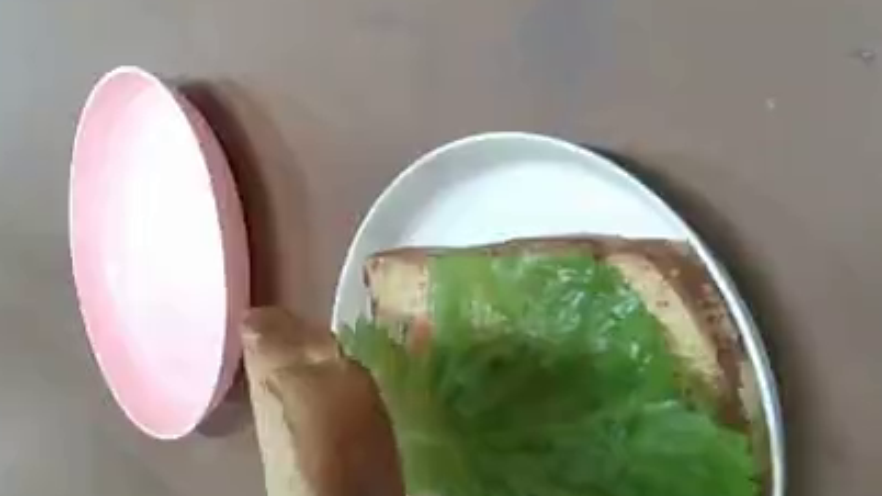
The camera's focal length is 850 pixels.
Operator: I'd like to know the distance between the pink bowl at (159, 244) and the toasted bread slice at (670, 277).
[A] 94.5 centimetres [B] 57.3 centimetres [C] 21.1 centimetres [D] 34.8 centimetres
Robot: [D] 34.8 centimetres
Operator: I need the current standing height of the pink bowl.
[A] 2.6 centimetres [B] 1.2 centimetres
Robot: [A] 2.6 centimetres
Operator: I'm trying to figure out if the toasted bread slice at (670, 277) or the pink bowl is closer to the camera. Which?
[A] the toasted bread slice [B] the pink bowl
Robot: [A] the toasted bread slice
